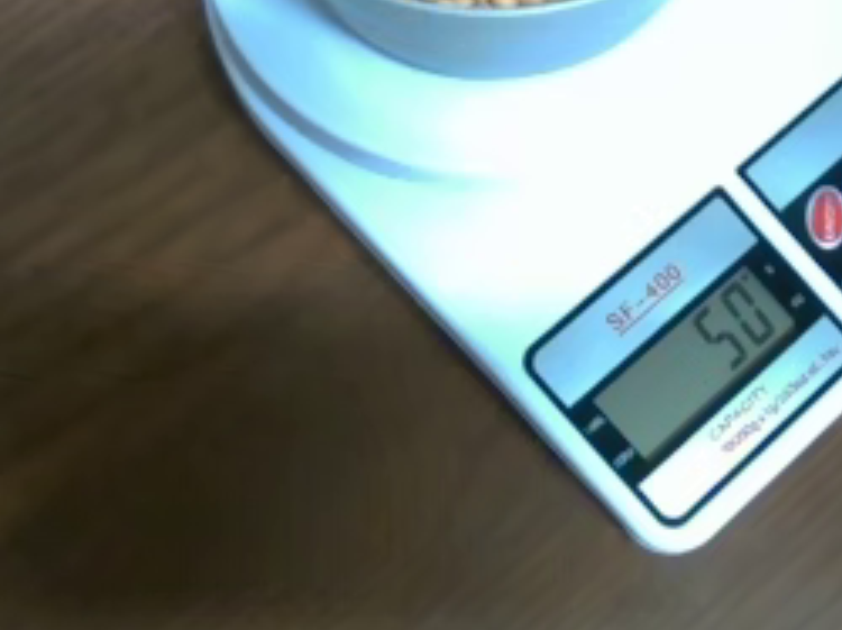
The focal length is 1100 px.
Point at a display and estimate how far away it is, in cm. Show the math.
Position in the image: (732, 331)
Edges: (619, 431), (774, 295)
Span in pixels = sqrt((774 - 619)**2 + (431 - 295)**2) = 206 px
Actual span ~ 5.2 cm
Distance from the camera = focal length * actual span / span in pixels = 1100 * 5.2 / 206 = 27.8 cm
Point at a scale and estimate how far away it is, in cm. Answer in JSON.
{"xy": [688, 220], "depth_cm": 27.0}
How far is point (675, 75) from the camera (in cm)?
26.9
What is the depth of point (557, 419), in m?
0.26
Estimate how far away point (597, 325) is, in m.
0.26
